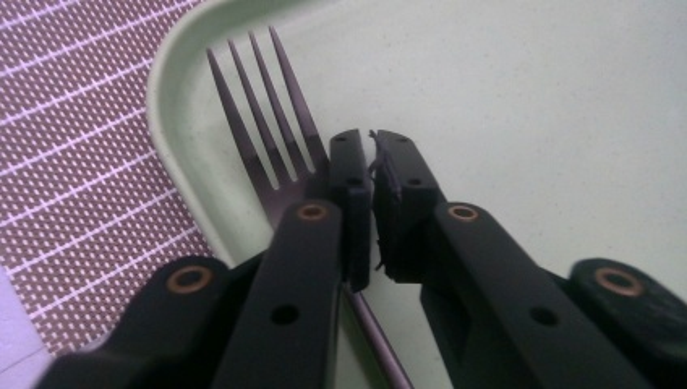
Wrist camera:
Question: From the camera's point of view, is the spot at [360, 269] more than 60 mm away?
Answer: Yep

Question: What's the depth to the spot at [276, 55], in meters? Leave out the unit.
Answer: 0.11

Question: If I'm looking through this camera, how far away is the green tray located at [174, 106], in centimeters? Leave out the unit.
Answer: 10

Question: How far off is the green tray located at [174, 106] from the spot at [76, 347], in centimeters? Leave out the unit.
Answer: 7

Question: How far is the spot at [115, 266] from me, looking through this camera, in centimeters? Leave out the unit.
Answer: 10

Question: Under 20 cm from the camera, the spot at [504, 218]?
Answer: Yep

